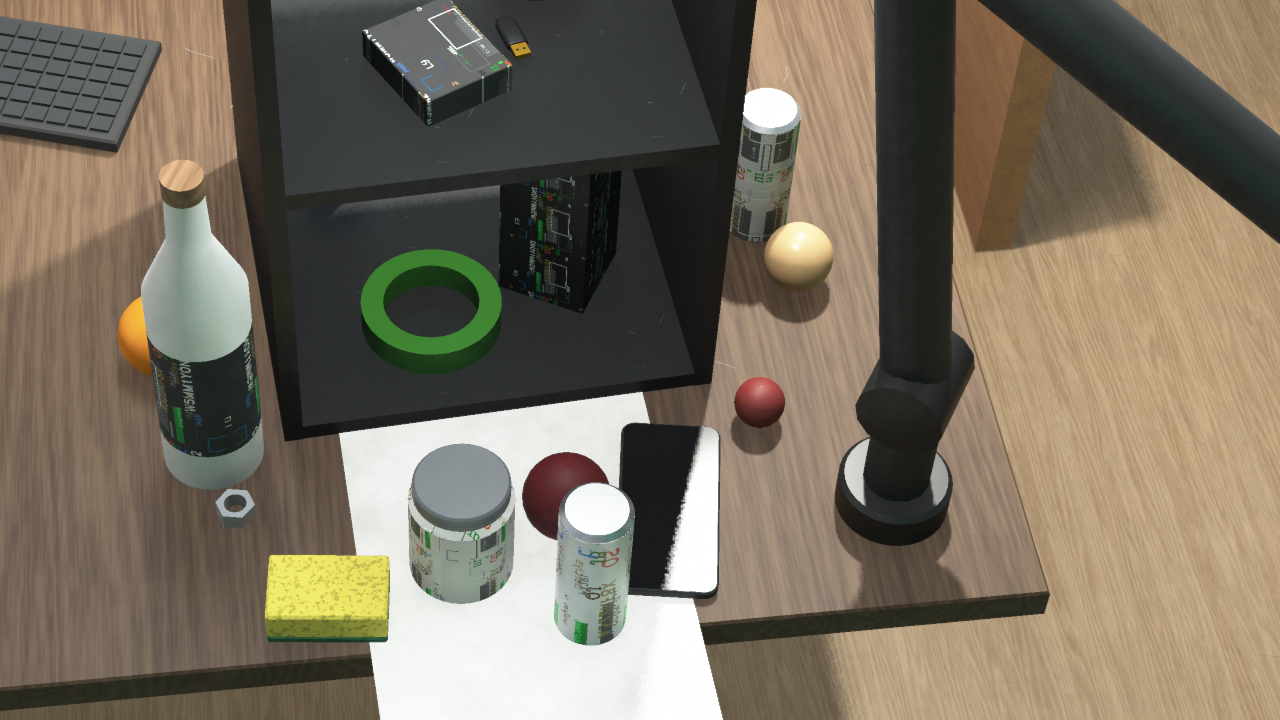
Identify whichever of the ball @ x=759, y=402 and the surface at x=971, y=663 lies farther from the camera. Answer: The surface at x=971, y=663.
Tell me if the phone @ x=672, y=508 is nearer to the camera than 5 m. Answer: Yes.
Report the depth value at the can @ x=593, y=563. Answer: 1.76 m.
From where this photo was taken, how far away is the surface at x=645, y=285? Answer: 2.06 m.
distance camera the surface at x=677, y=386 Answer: 2.01 m.
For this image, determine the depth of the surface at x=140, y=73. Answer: 2.19 m.
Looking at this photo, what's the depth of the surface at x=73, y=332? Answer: 2.01 m.
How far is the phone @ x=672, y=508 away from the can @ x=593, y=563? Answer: 0.17 m.
